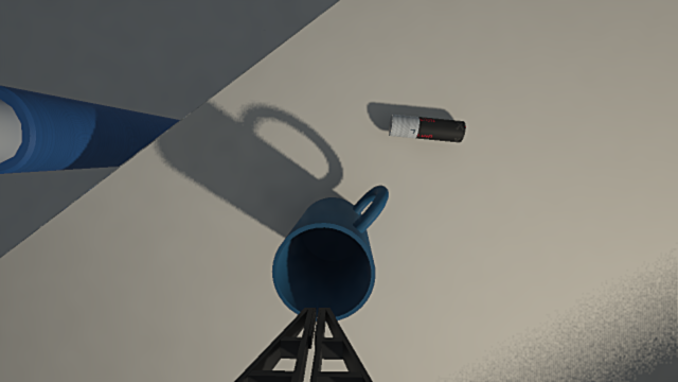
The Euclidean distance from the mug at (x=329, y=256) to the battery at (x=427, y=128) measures 164 mm.
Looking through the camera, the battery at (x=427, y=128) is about 274 mm away.
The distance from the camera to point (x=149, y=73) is 1188 mm.
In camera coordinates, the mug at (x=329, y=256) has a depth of 311 mm.
